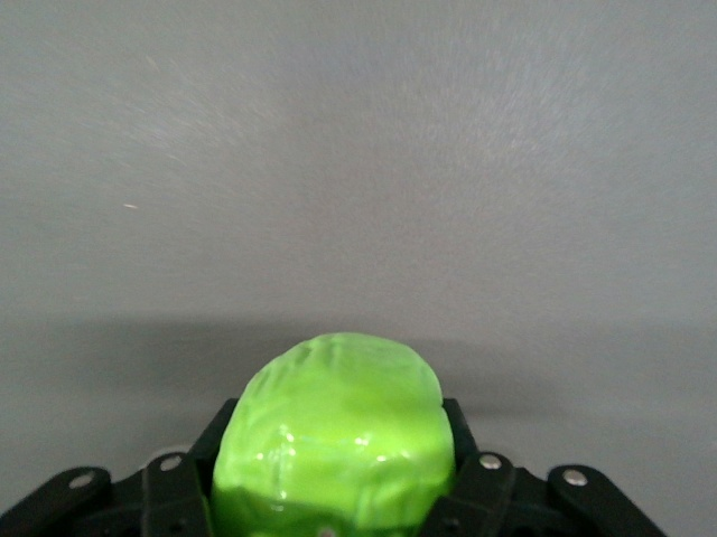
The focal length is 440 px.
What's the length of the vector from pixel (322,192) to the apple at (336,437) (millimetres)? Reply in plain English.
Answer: Estimated: 115 mm.
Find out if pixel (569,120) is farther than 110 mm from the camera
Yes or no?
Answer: Yes.
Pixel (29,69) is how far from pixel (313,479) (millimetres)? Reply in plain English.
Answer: Approximately 213 mm.
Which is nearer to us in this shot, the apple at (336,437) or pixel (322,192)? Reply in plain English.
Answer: The apple at (336,437) is nearer.
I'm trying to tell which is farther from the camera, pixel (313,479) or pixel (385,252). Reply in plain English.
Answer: Pixel (385,252), by depth.
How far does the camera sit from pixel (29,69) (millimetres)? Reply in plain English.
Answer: It's about 190 mm away.
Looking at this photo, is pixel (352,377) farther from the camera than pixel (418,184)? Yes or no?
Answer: No.
